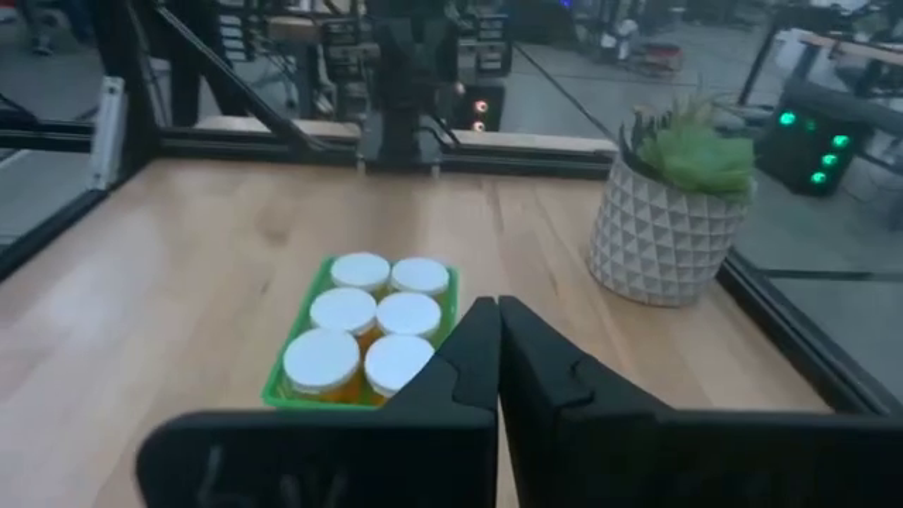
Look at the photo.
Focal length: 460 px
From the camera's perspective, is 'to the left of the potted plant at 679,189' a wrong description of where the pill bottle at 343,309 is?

no

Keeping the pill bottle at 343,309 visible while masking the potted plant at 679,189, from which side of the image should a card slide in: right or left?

right

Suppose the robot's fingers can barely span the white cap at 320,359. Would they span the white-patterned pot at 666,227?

no

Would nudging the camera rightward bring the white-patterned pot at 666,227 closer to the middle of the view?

yes

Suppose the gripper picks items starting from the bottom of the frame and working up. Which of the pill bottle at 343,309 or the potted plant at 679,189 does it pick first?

the pill bottle

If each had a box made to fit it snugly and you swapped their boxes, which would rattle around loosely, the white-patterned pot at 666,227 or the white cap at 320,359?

the white cap

